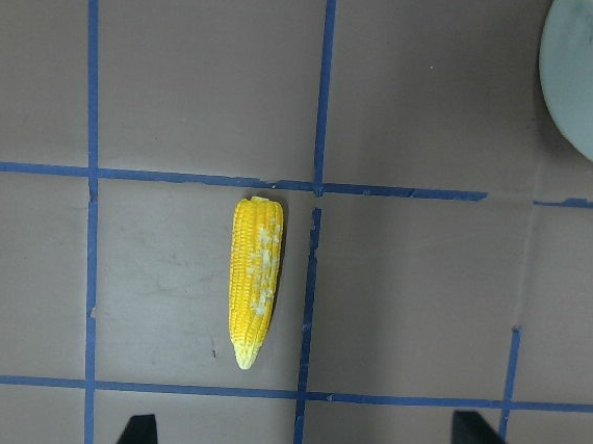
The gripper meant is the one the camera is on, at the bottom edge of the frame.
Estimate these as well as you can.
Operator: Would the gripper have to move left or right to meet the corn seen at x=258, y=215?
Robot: Left
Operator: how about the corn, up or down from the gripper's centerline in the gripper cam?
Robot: Up
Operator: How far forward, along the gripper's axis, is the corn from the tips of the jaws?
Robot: ~326 millimetres
